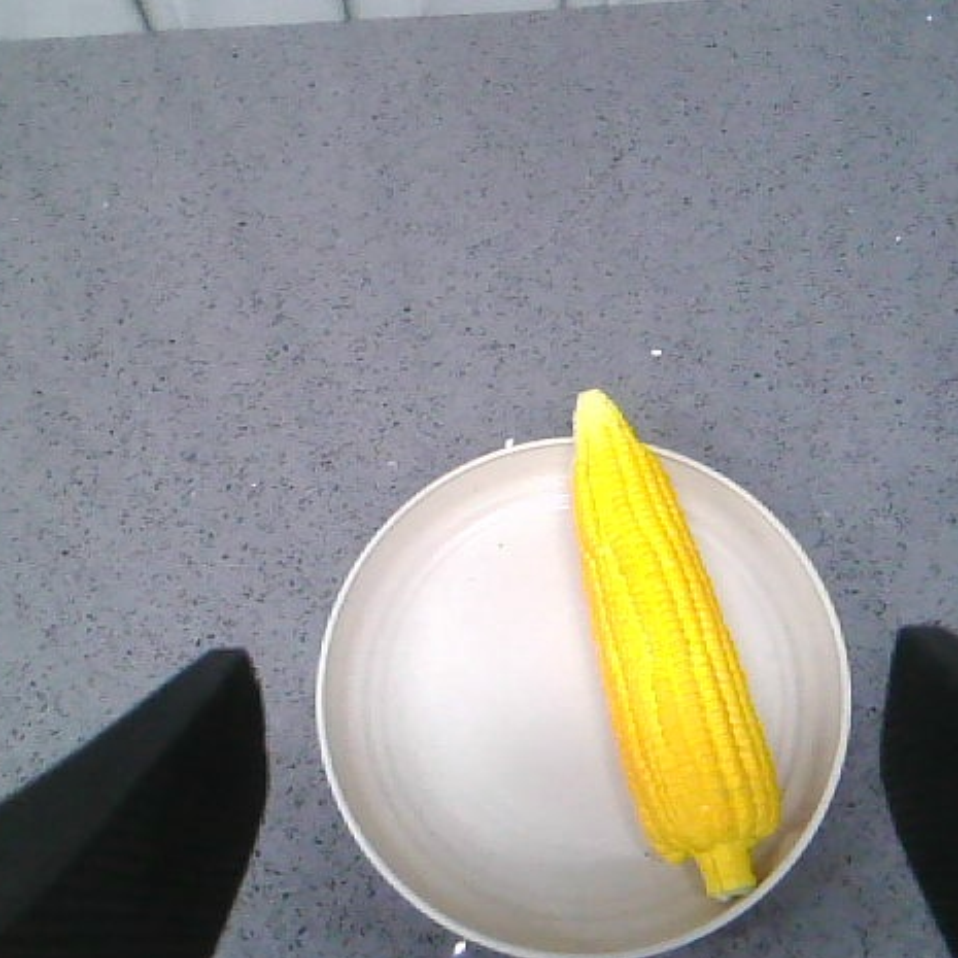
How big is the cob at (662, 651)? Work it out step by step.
Physical span ≈ 19.2 cm
Endpoints: (581, 395), (739, 892)
Span in the image = sqrt((739 - 581)^2 + (892 - 395)^2) = 522 px
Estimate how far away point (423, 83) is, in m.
0.591
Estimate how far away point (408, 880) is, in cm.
34.5
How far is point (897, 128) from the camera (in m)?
0.559
